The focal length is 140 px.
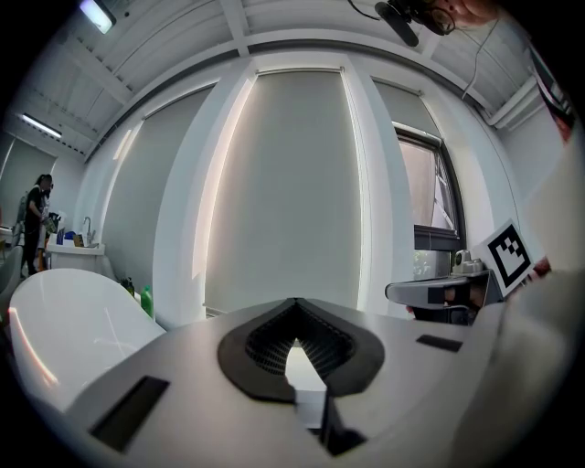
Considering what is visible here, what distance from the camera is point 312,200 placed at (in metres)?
0.623

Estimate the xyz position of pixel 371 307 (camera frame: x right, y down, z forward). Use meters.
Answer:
(0.300, 0.289, 0.448)

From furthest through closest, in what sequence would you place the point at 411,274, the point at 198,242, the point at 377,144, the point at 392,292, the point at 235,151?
the point at 235,151 > the point at 198,242 > the point at 377,144 > the point at 411,274 > the point at 392,292

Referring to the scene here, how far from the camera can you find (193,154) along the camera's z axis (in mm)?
556

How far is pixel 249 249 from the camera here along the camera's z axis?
2.053 feet

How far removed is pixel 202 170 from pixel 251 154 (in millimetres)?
280

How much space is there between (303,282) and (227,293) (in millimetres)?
379

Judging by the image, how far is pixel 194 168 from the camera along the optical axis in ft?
1.781

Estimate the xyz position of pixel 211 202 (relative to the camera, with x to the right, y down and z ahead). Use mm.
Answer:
(-435, -160, 664)

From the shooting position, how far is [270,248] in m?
0.616

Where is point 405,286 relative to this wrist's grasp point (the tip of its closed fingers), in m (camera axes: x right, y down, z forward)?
(0.136, 0.016, 0.032)

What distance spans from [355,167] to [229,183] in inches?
26.00

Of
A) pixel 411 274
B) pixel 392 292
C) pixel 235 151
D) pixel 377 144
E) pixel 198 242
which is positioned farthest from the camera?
pixel 235 151

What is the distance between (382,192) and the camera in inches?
17.84

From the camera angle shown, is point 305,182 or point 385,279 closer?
point 385,279

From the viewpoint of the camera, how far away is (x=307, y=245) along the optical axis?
599 mm

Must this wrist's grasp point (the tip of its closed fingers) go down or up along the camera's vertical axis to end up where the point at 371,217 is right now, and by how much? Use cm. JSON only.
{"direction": "up", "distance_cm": 11.6}

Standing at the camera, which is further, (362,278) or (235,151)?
(235,151)

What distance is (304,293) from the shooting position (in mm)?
574

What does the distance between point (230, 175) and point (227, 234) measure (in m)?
0.324

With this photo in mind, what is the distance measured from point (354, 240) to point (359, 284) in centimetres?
19.7

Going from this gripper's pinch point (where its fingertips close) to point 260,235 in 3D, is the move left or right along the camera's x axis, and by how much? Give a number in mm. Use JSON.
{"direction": "left", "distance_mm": 157}

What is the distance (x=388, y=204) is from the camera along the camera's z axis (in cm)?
41.8

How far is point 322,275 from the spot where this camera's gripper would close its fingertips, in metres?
0.499

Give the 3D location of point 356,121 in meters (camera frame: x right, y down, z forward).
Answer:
(0.368, -0.646, 0.628)

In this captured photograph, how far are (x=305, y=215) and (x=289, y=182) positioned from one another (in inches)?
7.27

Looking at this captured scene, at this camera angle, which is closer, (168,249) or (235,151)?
(168,249)
